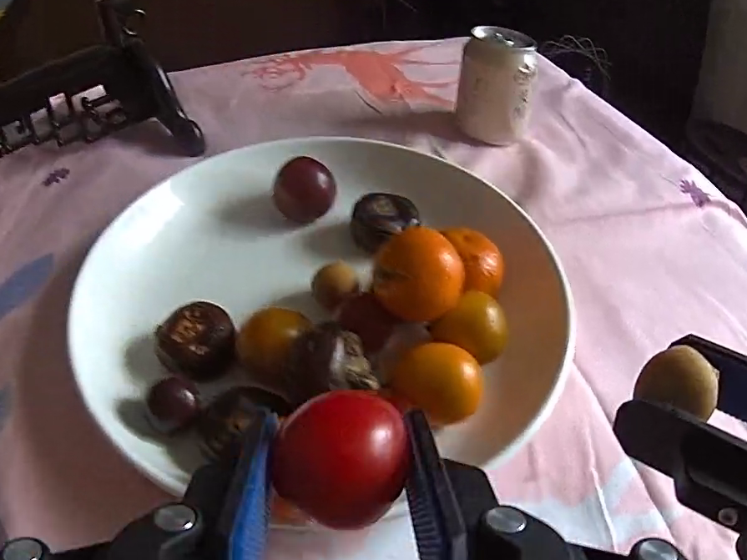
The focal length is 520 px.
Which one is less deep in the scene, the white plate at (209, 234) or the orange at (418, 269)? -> That would be the orange.
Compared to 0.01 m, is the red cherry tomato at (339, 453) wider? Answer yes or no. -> Yes.
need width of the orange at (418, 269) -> I'd put it at 0.04 m.
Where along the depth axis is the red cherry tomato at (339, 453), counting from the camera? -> 0.10 m, roughly.
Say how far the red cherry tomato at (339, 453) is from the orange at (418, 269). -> About 0.12 m apart.
